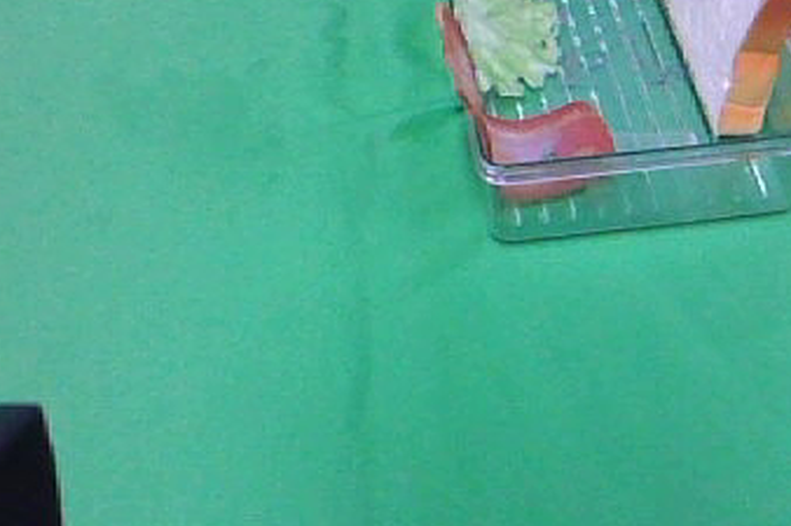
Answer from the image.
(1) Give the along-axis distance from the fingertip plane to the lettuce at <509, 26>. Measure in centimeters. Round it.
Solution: Around 40 centimeters.
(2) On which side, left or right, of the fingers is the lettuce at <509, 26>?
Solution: Right.
